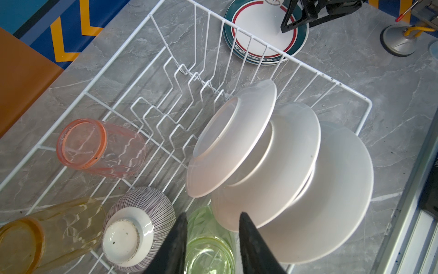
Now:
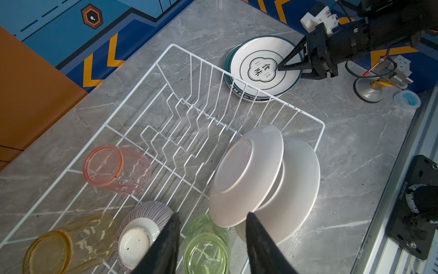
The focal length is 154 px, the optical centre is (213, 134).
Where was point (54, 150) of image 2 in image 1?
[31, 138]
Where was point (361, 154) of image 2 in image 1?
[390, 118]
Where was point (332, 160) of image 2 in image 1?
[355, 127]
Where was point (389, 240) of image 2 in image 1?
[422, 213]
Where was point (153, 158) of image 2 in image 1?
[148, 138]
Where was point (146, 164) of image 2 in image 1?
[139, 145]
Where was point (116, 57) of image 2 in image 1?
[91, 23]
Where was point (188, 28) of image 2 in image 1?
out of view
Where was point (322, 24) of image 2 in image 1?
out of view
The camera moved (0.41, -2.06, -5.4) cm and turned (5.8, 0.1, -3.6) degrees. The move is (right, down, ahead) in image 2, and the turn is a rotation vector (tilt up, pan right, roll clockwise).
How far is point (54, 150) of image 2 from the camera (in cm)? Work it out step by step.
Same point in image 1: (31, 138)
Lens distortion: small
Corrected for the turn = (31, 138) rotated by (-5.8, -0.1, 3.6) degrees = (29, 142)
Disparity in x = 29 - 54 = -25 px
Pixels from centre = 29 - 213 = -184 px
Depth = (focal length × move right - pixels from centre × move ahead) / disparity = (154 × 0.41 - (-184) × (-5.4)) / (-25) = (63.14 - 993.6) / (-25) = -930.46 / (-25) = 37.2 cm
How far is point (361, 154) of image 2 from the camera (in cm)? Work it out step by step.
Same point in image 1: (390, 118)
Lens distortion: small
Corrected for the turn = (390, 118) rotated by (-5.8, -0.1, 3.6) degrees = (389, 145)
Disparity in x = 389 - 361 = 28 px
Pixels from centre = 389 - 213 = 176 px
Depth = (focal length × move right - pixels from centre × move ahead) / disparity = (154 × 0.41 - 176 × (-5.4)) / 28 = (63.14 - (-950.4)) / 28 = 1013.54 / 28 = 36.2 cm
